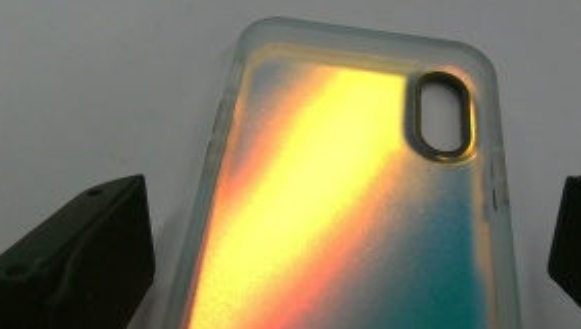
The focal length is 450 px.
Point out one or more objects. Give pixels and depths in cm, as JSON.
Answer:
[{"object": "case", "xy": [352, 283], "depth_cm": 10.3}]

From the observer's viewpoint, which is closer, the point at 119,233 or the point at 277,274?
the point at 119,233

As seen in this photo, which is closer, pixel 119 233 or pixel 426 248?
pixel 119 233

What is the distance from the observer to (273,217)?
11.0cm

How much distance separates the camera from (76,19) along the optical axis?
0.143 meters

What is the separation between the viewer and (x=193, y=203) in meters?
0.111

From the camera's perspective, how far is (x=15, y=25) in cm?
14.0

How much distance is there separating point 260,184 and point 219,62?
4.4 cm

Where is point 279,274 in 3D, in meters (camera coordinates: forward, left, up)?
(0.103, 0.003, -0.026)

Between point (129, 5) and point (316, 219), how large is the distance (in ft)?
0.311

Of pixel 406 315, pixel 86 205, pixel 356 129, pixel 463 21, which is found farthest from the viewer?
pixel 463 21

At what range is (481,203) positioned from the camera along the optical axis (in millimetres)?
116

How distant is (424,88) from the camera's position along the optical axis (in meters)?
0.137

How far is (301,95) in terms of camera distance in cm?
13.2

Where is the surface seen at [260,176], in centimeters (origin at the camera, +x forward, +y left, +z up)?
(11.6, 0.8, -0.3)

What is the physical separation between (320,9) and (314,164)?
0.062 metres

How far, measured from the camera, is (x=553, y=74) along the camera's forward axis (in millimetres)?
145

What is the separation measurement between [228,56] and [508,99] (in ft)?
0.288
